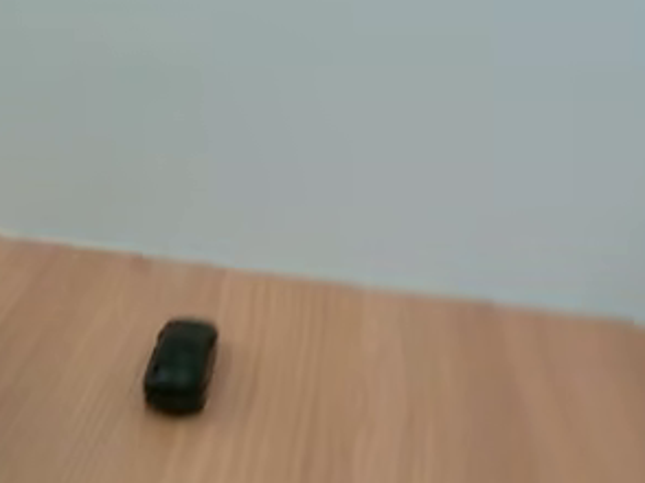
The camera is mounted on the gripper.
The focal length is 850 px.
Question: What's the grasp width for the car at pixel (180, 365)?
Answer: approx. 29 mm

